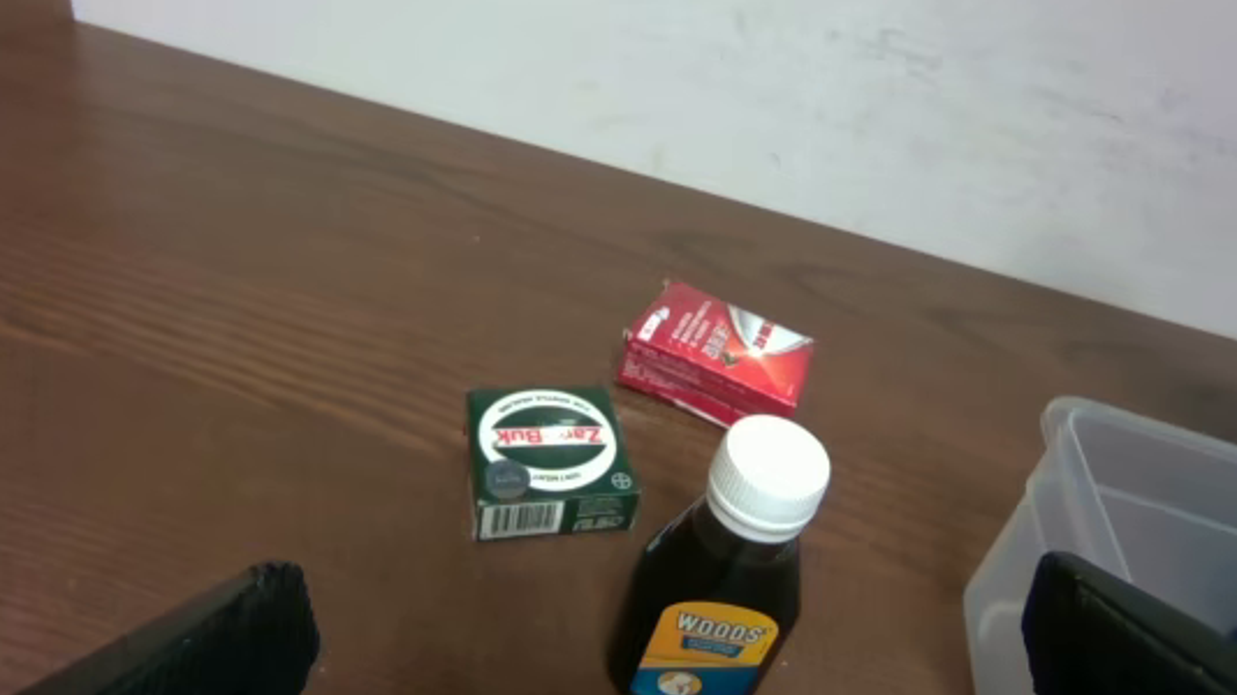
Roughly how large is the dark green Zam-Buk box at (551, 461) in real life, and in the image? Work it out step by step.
Physical span ≈ 6.0 cm
Edge pixels: (472, 465), (625, 458)
Span in pixels = √((625 − 472)² + (465 − 458)²) = 153 px
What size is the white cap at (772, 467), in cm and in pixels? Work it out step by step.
Physical span ≈ 3.4 cm
Edge pixels: (739, 535), (795, 423)
Span in pixels = √((795 − 739)² + (535 − 423)²) = 125 px
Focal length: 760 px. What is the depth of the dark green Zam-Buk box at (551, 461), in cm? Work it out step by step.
Depth = focal length × physical span / span in pixels = 760 × 6.0 / 153 = 29.8 cm
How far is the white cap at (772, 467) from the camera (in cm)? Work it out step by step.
Depth = focal length × physical span / span in pixels = 760 × 3.4 / 125 = 20.7 cm
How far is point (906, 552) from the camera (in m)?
0.335
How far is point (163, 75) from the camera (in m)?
0.564
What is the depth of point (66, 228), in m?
0.388
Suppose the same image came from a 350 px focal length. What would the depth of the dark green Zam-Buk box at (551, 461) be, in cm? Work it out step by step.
Depth = focal length × physical span / span in pixels = 350 × 6.0 / 153 = 13.7 cm
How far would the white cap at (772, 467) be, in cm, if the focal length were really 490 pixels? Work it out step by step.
Depth = focal length × physical span / span in pixels = 490 × 3.4 / 125 = 13.3 cm
